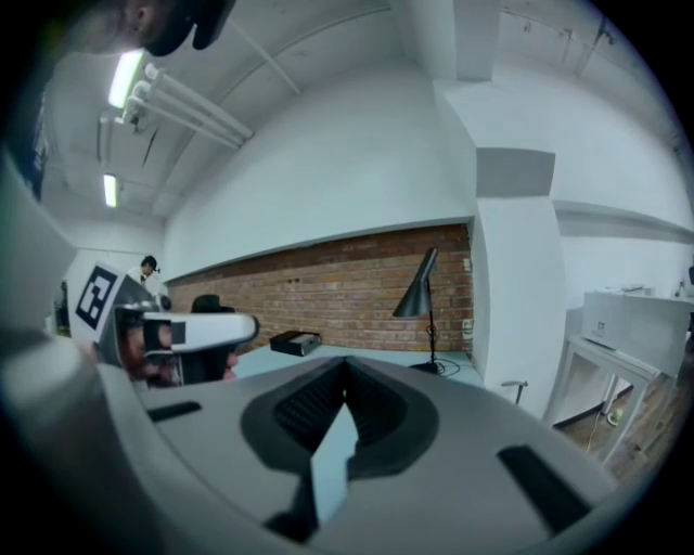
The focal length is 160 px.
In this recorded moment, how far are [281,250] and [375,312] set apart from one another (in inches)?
30.18

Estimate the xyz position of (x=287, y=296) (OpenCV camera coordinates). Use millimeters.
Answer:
(-435, 143, 1121)

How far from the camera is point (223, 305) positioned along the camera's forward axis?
1.481 m

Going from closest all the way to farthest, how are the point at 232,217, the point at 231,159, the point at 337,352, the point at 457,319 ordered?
the point at 457,319, the point at 337,352, the point at 232,217, the point at 231,159

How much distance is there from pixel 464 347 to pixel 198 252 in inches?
102.00

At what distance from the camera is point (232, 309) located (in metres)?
1.194

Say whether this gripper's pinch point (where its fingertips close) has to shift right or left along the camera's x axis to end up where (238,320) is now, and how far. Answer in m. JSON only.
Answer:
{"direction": "left", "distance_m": 0.091}

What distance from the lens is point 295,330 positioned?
108.8cm

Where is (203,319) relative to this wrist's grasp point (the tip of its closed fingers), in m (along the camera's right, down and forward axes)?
(-0.115, -0.017, 0.001)

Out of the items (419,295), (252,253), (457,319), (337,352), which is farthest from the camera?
(252,253)

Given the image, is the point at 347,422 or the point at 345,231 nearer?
the point at 347,422

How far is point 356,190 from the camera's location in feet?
2.615

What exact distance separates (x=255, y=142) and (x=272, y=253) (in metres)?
1.197

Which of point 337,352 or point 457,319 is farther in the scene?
point 337,352

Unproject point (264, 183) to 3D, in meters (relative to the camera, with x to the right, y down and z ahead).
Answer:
(-0.655, -0.723, 1.077)

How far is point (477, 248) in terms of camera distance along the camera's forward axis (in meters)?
0.611

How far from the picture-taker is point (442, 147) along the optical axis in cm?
62.9

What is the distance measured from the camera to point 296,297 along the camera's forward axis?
1.090 meters

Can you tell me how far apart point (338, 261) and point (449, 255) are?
61.6 cm

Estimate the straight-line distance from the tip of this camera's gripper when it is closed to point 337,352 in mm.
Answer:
847

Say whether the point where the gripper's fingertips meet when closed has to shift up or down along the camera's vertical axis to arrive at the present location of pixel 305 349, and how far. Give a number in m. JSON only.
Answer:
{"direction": "down", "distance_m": 0.358}

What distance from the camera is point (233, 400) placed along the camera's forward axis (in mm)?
46

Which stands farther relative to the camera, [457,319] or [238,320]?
[457,319]

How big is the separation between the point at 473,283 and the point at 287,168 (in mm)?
1359

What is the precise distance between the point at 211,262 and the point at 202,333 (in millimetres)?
1782

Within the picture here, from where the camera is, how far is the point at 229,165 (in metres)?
1.357

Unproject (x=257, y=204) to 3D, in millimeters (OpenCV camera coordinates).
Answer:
(-698, -556, 1092)
